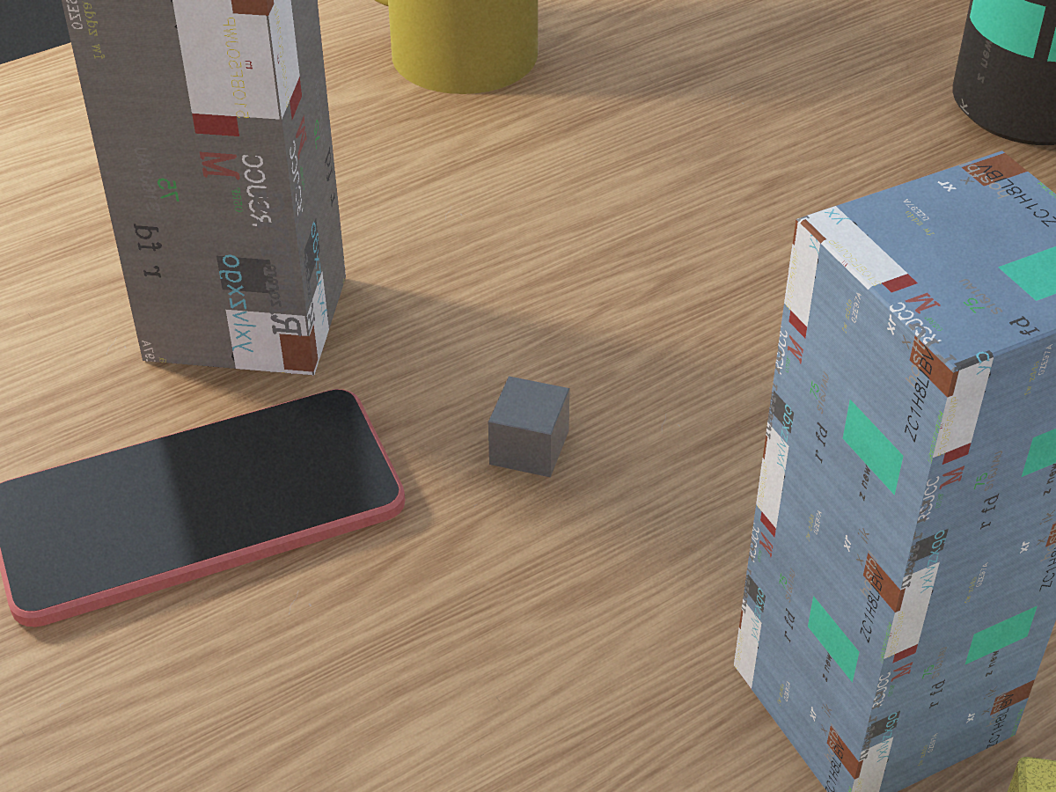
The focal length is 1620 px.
* **camera range to the phone @ (x=191, y=505):** 62.4 centimeters.
* **closest between the box @ (x=909, y=479) and the surface at (x=343, y=193):** The box @ (x=909, y=479).
* **camera depth of the surface at (x=337, y=275):** 71.6 centimeters.
